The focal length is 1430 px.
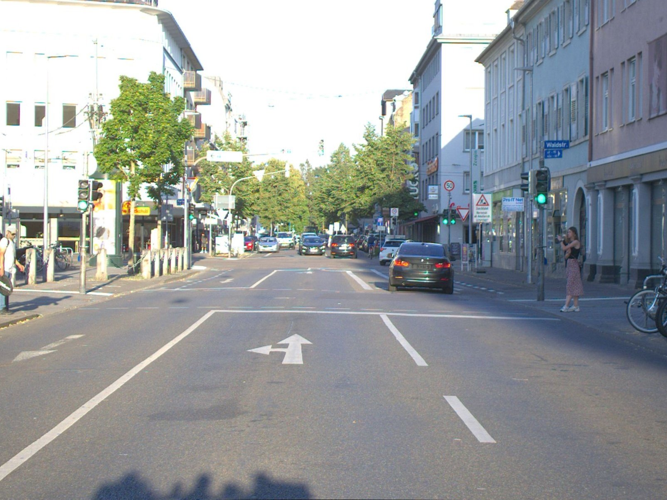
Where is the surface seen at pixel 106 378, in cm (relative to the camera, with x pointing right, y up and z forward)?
(-232, -131, 1462)

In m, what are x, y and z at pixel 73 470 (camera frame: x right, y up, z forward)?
(-1.66, -1.40, 9.11)

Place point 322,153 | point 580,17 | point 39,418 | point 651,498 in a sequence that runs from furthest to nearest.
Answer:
point 322,153, point 580,17, point 39,418, point 651,498

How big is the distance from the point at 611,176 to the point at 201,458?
124 ft

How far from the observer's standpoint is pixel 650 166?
4052 cm

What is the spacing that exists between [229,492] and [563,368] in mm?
8518

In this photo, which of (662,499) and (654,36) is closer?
(662,499)

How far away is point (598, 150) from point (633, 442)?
39350 mm

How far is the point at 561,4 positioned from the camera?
56974 mm

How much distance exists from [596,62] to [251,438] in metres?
40.9

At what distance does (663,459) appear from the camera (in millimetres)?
9588

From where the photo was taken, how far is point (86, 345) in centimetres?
1917

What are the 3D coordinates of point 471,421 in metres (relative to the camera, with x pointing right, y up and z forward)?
(1.11, -1.38, 11.53)

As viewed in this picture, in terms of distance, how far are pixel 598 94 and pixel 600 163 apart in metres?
2.36

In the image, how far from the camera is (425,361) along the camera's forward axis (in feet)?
54.3

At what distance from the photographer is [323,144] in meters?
72.9

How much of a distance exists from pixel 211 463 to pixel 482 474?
5.67 feet

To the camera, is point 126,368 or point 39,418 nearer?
point 39,418

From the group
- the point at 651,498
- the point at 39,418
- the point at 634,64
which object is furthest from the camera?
the point at 634,64

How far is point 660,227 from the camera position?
40388mm

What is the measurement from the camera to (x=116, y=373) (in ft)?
49.6

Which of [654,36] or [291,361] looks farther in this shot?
[654,36]

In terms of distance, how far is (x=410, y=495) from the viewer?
322 inches
